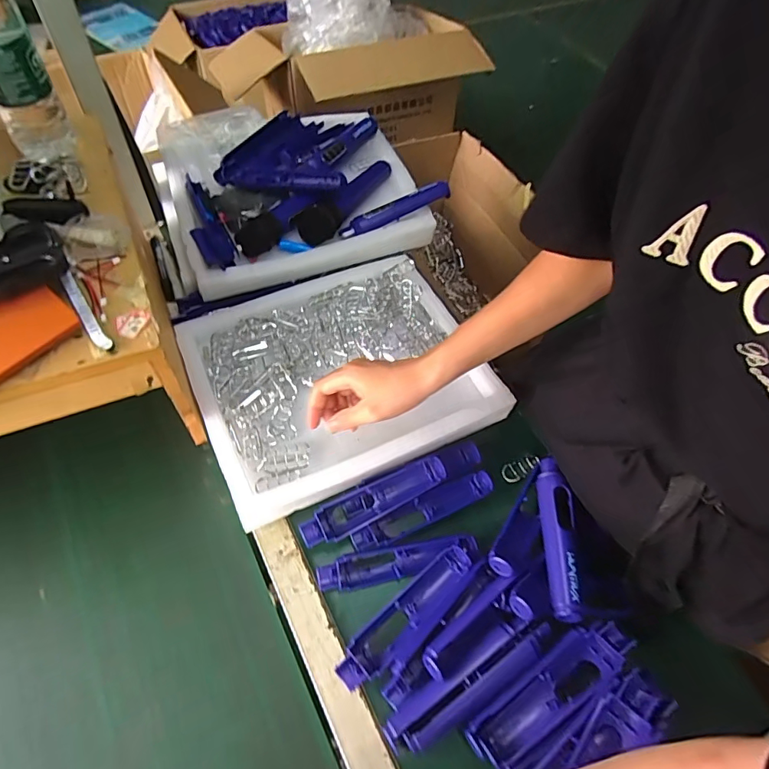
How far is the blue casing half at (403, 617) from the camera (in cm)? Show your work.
Endpoints: (344, 684), (478, 550)
Physical size ~ 19.5 cm
Size in pixels = sqrt((478 - 344)**2 + (684 - 550)**2) = 190 px
Focal length ~ 470 px
Distance = focal length * physical size / size in pixels = 470 * 19.5 / 190 = 48.2 cm
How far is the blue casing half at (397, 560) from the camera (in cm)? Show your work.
Endpoints: (316, 579), (477, 545)
Physical size ~ 17.8 cm
Size in pixels = sqrt((477 - 316)**2 + (579 - 545)**2) = 165 px
Distance = focal length * physical size / size in pixels = 470 * 17.8 / 165 = 50.7 cm
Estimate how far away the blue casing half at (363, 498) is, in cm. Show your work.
Endpoints: (302, 539), (442, 462)
Physical size ~ 18.0 cm
Size in pixels = sqrt((442 - 302)**2 + (539 - 462)**2) = 160 px
Distance = focal length * physical size / size in pixels = 470 * 18.0 / 160 = 52.9 cm
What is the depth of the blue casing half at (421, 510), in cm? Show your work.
Endpoints: (351, 547), (490, 478)
Physical size ~ 17.9 cm
Size in pixels = sqrt((490 - 351)**2 + (547 - 478)**2) = 155 px
Distance = focal length * physical size / size in pixels = 470 * 17.9 / 155 = 54.3 cm
